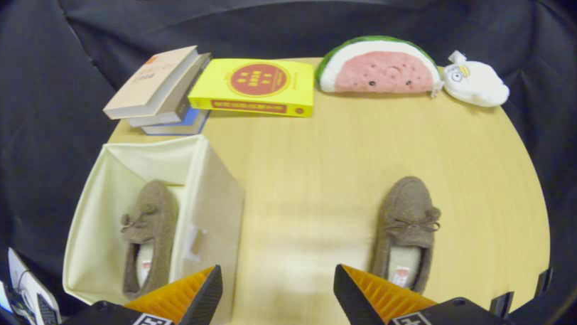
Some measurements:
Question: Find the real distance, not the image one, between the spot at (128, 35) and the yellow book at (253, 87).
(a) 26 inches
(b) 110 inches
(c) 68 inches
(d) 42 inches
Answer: (a)

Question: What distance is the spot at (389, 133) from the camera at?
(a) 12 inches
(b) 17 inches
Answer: (b)

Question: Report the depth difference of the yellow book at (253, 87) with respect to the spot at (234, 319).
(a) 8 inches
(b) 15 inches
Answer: (a)

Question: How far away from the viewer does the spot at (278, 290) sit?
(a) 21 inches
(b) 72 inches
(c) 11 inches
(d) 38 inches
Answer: (c)

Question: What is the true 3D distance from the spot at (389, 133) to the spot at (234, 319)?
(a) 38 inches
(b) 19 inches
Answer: (b)

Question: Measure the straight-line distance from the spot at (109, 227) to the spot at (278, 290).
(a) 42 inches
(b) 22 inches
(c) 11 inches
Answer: (c)

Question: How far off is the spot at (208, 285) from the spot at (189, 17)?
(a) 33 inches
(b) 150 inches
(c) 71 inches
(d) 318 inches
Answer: (a)

